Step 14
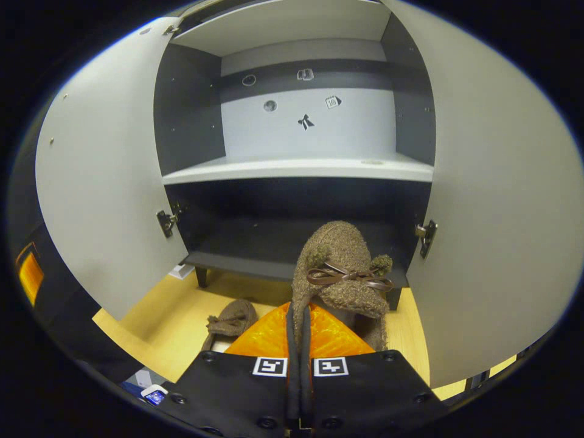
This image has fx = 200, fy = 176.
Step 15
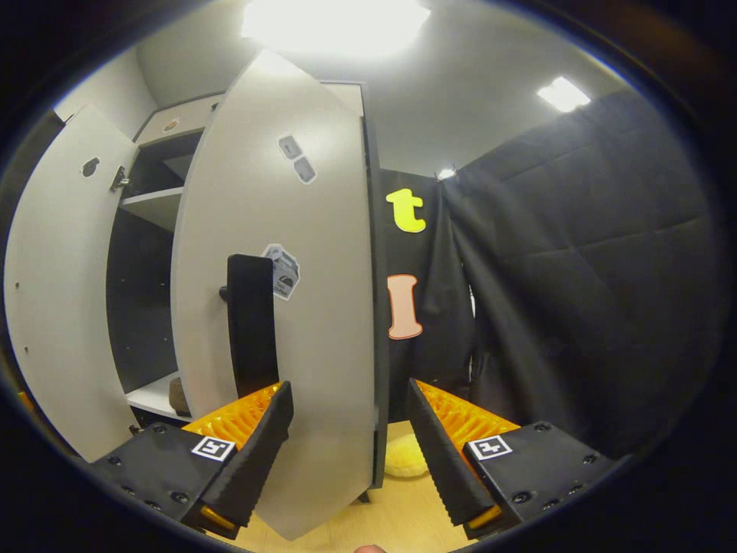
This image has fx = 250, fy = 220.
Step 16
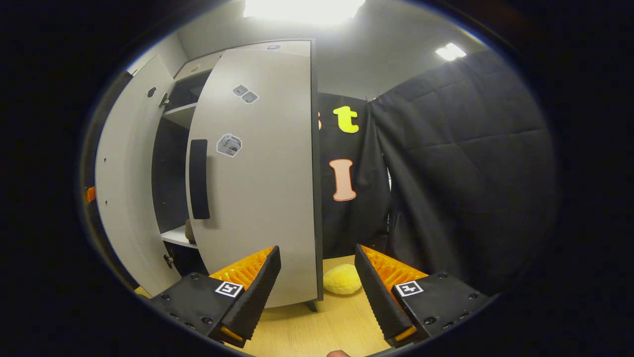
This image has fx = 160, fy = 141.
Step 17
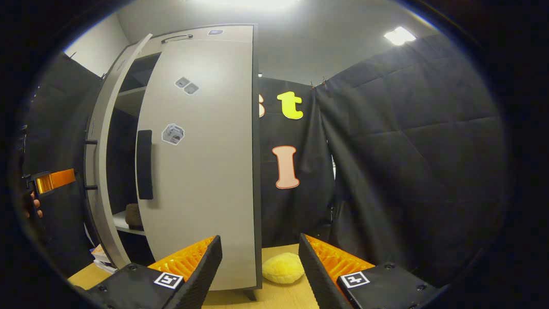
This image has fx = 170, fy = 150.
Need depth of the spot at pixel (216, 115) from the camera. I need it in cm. roughly 29.9 centimetres
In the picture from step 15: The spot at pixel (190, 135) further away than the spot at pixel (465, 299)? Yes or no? no
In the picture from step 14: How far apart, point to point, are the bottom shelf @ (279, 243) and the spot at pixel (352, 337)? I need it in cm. roughly 33.3 centimetres
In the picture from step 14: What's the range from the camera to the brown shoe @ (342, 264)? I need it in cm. roughly 14.3 centimetres
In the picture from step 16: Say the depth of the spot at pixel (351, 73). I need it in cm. roughly 107.3 centimetres
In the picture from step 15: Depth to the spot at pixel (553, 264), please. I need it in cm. roughly 65.2 centimetres
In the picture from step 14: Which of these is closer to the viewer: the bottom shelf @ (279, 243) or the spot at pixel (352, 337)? the spot at pixel (352, 337)
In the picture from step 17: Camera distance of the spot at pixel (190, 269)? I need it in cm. roughly 7.2 centimetres
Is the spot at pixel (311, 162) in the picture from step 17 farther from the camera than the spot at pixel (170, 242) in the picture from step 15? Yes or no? yes
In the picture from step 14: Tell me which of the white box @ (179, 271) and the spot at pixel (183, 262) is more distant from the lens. the white box @ (179, 271)
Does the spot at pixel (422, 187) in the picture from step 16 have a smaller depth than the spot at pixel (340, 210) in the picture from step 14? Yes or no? no
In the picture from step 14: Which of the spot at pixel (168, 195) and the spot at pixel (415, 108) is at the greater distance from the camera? the spot at pixel (168, 195)
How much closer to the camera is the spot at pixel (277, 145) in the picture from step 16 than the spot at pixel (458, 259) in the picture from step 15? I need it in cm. 85.2 centimetres
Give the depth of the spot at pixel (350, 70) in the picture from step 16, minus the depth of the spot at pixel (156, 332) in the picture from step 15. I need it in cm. 65.1 centimetres
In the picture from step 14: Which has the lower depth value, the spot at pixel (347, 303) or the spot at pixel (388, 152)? the spot at pixel (347, 303)
